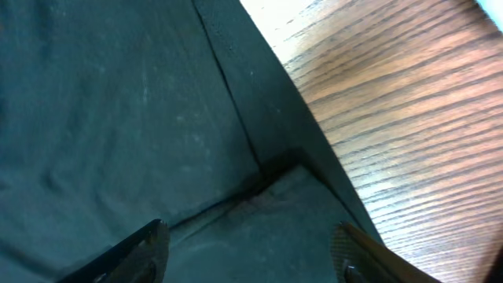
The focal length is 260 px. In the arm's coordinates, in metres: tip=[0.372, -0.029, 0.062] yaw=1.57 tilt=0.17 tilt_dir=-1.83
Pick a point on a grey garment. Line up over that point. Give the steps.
Grey garment: pixel (264, 244)
Going straight down, the gripper lands at: (268, 155)
Offset right in the image: about -0.001 m
Offset up in the image: about -0.072 m
Image right, in the arm's axes = (cos(yaw), sin(yaw)) = (cos(1.57), sin(1.57)) = (0.001, 1.000)
Image up, in the arm's axes = (-sin(yaw), cos(yaw)) = (-1.000, 0.001)
Move = offset right * image right + offset up * image up = -0.001 * (0.001, 1.000) + (-0.072) * (-1.000, 0.001) = (0.072, -0.001) m
New position = tip + move = (0.372, -0.029) + (0.072, -0.001) = (0.444, -0.030) m
Length of the move = sqrt(0.072^2 + (-0.001)^2) = 0.072 m
Lined up to begin with (within 0.02 m)? 0.072 >= 0.02, so no
